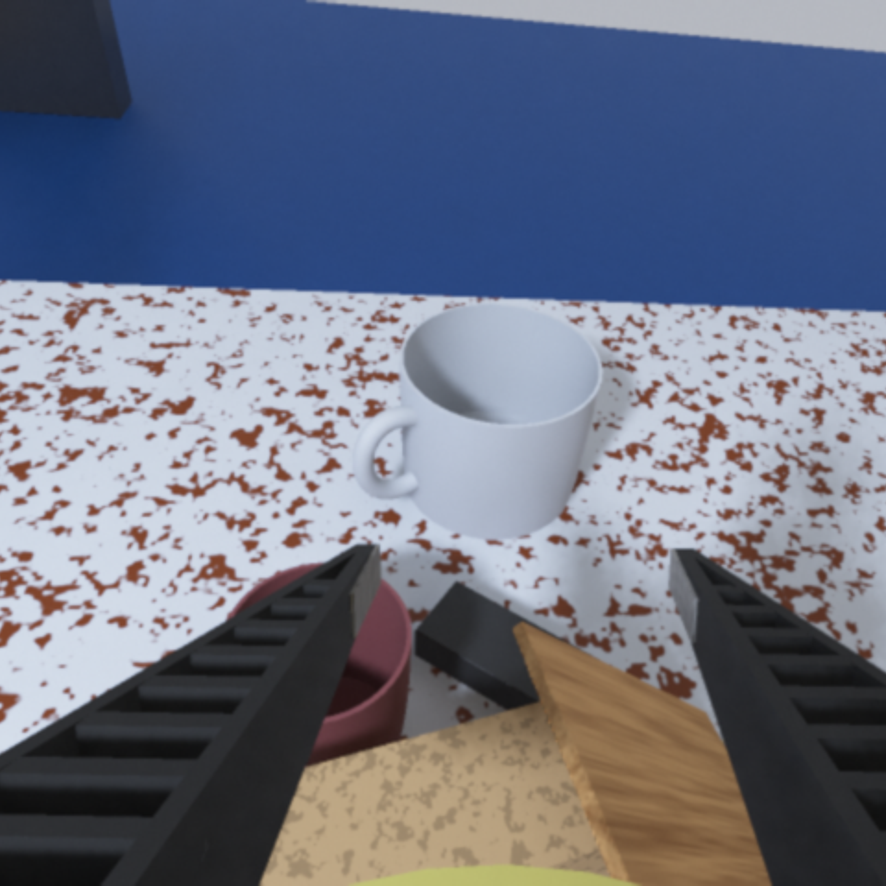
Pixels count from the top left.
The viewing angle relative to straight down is 47 deg.
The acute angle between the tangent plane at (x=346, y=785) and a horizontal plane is 0 deg.
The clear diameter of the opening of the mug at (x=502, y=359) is 9.4 centimeters.
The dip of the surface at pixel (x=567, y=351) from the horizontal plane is 89 deg.
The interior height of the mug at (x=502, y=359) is 7.2 centimeters.
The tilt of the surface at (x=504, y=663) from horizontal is 0 deg.
